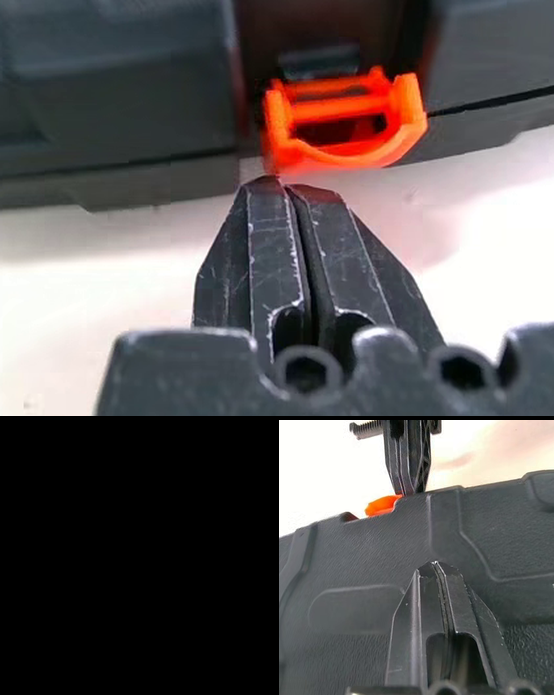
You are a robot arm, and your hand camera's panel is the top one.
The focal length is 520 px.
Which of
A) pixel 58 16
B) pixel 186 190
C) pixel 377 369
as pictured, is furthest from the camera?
pixel 186 190

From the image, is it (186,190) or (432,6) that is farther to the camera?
(186,190)

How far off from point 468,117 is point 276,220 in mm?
59

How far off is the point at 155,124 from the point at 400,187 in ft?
0.218

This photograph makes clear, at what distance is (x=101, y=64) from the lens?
0.082m

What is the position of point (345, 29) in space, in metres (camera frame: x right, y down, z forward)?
(0.012, -0.032, 0.092)

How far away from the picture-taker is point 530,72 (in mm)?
103

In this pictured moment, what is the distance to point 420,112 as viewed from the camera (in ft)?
0.308

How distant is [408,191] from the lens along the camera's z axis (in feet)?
0.436

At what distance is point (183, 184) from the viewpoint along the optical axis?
0.121 meters

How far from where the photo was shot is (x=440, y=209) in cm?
13.1

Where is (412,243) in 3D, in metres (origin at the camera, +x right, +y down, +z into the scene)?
(0.032, 0.008, 0.127)

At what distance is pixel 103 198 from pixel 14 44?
0.162ft

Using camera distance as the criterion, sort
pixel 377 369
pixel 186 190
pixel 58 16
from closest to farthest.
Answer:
pixel 377 369
pixel 58 16
pixel 186 190

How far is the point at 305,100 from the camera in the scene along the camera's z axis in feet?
0.316

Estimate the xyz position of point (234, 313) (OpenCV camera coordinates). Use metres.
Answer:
(-0.005, 0.012, 0.063)

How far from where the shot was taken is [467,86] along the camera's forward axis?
10.2 cm

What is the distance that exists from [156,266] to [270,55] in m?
0.059

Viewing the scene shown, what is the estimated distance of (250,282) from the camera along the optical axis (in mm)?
67

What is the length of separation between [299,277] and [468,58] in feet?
0.181

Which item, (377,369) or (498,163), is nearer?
(377,369)

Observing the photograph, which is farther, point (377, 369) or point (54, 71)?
point (54, 71)

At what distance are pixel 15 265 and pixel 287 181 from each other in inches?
2.78
